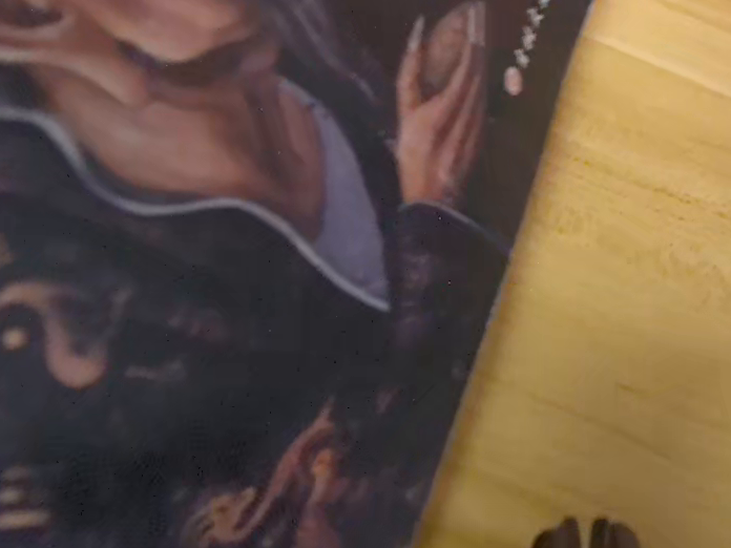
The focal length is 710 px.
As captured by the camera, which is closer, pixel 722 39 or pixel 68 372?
pixel 68 372

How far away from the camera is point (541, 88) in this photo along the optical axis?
14.3 centimetres

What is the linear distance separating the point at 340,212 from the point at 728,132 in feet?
0.332

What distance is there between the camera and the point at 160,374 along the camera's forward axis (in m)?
0.091

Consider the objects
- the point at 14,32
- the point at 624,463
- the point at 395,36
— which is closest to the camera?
the point at 14,32

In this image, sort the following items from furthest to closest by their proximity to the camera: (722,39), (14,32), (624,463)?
1. (722,39)
2. (624,463)
3. (14,32)

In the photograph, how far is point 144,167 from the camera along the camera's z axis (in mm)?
86

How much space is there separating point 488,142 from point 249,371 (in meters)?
0.059

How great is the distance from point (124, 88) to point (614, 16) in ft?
0.404

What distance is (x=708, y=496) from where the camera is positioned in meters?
0.128

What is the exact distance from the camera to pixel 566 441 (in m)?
0.133

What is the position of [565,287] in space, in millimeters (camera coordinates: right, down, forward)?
(41, 3, 141)

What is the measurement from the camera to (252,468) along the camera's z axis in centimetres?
10.1

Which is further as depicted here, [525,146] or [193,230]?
[525,146]

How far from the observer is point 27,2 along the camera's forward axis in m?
0.076

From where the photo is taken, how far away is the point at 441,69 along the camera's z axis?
0.389ft

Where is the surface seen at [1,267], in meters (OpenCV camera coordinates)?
(-0.032, -0.002, 0.079)

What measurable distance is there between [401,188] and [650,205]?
0.210 ft

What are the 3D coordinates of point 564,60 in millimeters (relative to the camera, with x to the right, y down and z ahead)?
(44, -44, 150)

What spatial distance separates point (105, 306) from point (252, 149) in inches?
0.90

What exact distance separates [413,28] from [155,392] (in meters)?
0.060

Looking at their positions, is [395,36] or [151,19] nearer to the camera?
[151,19]

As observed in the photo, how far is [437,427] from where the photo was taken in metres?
0.128
